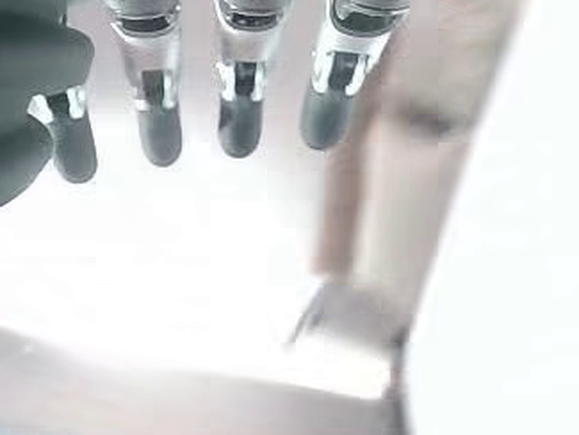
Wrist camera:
Prompt: Depth reading at the spot at pixel (367, 66)? A rough figure will do. Answer in a sentence.
Response: I'd estimate 17 centimetres.

Prompt: Which sits closer to the camera, the spot at pixel (84, 52) or the spot at pixel (252, 56), in this frame? Tell me briefly.
Response: The spot at pixel (84, 52), it seems.

Prompt: Measure the straight-line distance from the spot at pixel (29, 8) to the spot at pixel (367, 66). A rough figure will do. Tell me briefly.
Response: Best guess: 12 centimetres.

Prompt: At what distance from the camera does the spot at pixel (136, 15) appear? A rough figure will do. Tell me briefly.
Response: About 13 centimetres from the camera.

Prompt: depth of the spot at pixel (29, 8)
A rough figure will do. Tell me briefly.
Response: Around 6 centimetres.

Prompt: In three-dimensional space, how far apart are the spot at pixel (252, 56) and the spot at pixel (136, 15)? A rough figure will do. Answer in a sentence.
Response: I get 4 centimetres.

